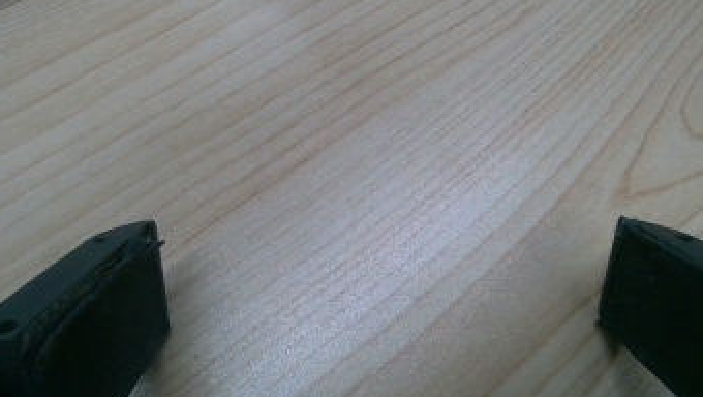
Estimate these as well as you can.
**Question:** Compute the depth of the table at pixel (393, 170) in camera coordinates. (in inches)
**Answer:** 4.4 inches

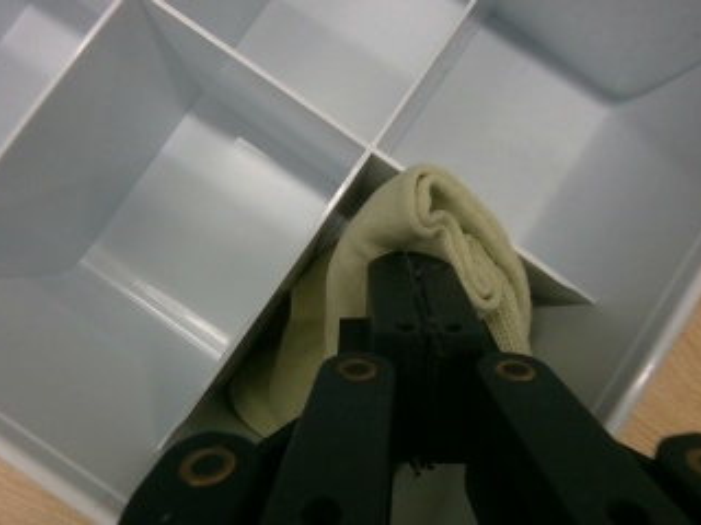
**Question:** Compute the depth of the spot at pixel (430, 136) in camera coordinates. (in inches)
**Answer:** 6.1 inches

